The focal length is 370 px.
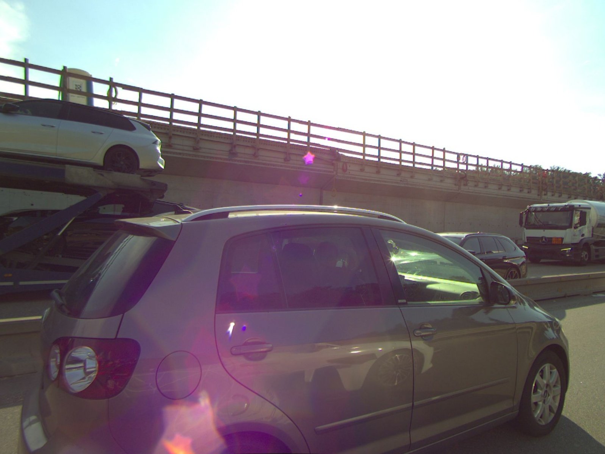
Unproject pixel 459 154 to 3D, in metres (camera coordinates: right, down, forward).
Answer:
(10.13, -4.50, 24.77)

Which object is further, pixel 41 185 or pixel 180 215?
pixel 41 185

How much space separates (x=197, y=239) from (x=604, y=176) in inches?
1779

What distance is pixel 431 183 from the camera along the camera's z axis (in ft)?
75.9

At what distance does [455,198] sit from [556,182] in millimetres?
11641

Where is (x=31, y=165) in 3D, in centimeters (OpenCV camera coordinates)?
(-493, -108, 653)

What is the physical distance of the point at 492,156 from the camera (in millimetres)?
26386

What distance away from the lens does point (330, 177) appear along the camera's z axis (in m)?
19.1

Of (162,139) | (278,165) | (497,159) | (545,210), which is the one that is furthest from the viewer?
(497,159)

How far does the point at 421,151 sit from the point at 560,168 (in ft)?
54.3

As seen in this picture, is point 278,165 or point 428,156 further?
point 428,156

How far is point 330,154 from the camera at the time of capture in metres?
18.9

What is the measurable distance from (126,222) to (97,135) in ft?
23.6

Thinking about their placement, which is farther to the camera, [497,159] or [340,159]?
[497,159]

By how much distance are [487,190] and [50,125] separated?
26117 mm

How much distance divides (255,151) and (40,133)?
32.8 feet

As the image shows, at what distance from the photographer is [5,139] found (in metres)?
6.62

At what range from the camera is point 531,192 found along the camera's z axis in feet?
96.8

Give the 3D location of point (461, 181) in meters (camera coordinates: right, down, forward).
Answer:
(10.23, -2.85, 24.72)

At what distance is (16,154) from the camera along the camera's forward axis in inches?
276

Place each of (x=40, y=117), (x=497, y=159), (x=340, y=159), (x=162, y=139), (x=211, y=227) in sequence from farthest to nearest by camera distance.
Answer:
1. (x=497, y=159)
2. (x=340, y=159)
3. (x=162, y=139)
4. (x=40, y=117)
5. (x=211, y=227)

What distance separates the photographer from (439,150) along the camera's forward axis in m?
23.3

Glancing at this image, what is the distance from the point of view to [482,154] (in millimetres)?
25919
